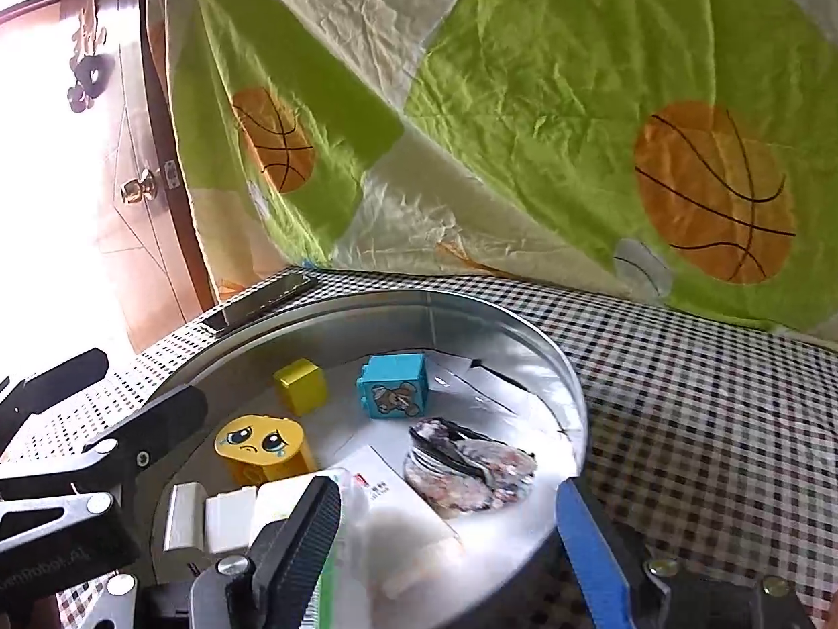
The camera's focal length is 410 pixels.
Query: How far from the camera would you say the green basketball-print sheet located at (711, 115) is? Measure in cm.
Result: 22.8 cm
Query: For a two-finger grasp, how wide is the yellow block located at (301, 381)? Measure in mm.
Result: 35 mm
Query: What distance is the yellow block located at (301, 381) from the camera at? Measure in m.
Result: 0.276 m
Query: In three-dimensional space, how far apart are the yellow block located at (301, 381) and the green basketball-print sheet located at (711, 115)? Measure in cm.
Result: 38.0 cm
